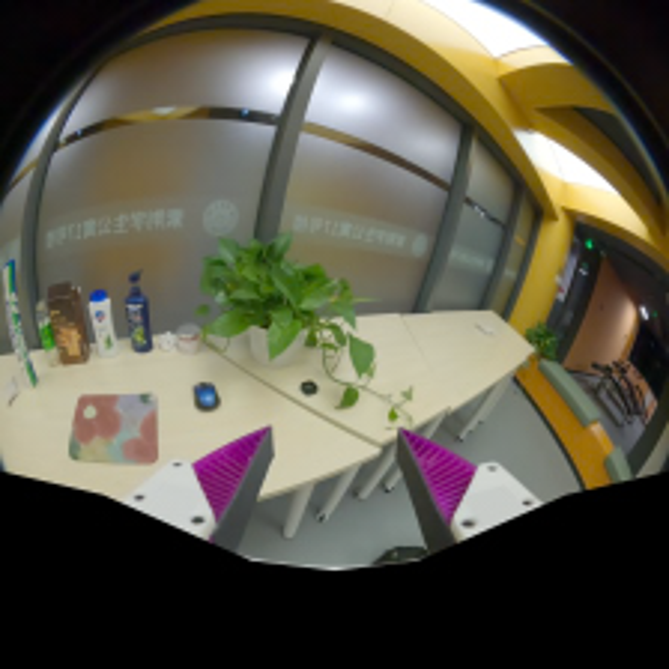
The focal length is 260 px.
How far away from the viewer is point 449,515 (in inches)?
2.79

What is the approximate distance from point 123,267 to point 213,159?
1.502 ft

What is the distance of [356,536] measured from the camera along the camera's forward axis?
0.950 meters

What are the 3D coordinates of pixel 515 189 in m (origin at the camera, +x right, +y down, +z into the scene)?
(1.558, -1.245, 1.571)

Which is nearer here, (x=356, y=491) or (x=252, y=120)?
(x=252, y=120)

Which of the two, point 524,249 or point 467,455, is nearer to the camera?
point 467,455

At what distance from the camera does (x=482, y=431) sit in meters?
1.772

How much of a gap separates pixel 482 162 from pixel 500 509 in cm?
186.8

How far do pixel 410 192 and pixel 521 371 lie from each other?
2.580 meters

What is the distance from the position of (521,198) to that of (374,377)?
6.911 feet

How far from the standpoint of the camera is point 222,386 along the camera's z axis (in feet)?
2.025

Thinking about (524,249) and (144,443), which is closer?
(144,443)

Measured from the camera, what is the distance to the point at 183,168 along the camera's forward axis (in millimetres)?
584

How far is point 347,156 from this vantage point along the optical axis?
0.836m

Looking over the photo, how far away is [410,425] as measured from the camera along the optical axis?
2.104 ft

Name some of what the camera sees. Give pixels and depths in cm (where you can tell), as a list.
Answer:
- leafy plant (285, 297)
- pale tabletop (449, 365): 97.3 cm
- mouse (207, 392): 53.4 cm
- mousepad (114, 431)

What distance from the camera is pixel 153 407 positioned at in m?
0.480

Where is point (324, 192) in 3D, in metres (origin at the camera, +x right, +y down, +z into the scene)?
(-0.041, -0.528, 0.879)
